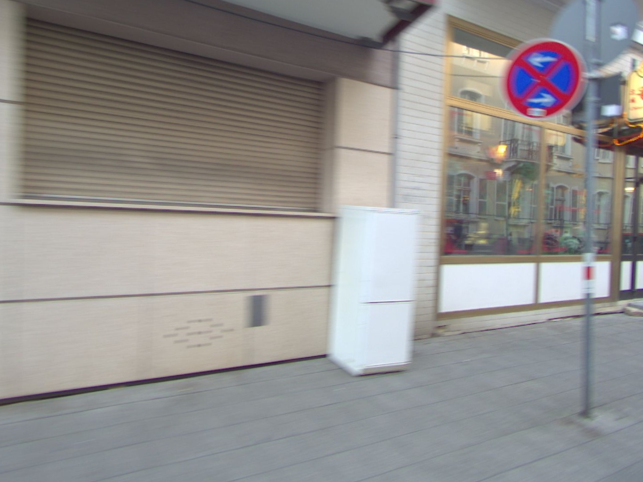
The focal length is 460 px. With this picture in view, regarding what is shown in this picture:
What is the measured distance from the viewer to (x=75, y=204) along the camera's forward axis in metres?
3.37

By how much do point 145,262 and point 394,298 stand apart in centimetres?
223

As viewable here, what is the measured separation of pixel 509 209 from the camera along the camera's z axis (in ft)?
22.3

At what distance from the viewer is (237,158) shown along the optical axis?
4320 millimetres

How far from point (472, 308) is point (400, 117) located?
2557 mm

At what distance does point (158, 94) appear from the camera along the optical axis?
12.9ft

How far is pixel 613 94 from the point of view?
11.8ft

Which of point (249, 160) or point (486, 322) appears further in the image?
point (486, 322)

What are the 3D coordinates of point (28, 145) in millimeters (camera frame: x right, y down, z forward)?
(-2241, -704, 3408)

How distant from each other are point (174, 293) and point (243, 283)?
0.62 meters

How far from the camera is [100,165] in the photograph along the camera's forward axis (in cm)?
370

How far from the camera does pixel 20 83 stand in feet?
11.1

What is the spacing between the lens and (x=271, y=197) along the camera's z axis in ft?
15.1

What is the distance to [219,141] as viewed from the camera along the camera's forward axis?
4.23 meters

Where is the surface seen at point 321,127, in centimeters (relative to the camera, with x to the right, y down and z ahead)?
(0, -113, 483)

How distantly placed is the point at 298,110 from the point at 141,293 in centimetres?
235

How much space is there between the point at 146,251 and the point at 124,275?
0.80 ft

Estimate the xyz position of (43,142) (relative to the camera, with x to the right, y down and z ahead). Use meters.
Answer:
(-2.15, -0.73, 3.46)

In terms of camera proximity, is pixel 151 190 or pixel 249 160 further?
pixel 249 160

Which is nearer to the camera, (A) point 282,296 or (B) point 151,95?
(B) point 151,95

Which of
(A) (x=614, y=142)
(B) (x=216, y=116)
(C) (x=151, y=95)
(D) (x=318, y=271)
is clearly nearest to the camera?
(C) (x=151, y=95)

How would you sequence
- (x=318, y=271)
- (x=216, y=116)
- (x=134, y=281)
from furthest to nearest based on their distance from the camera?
(x=318, y=271)
(x=216, y=116)
(x=134, y=281)

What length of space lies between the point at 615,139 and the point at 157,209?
25.4 ft
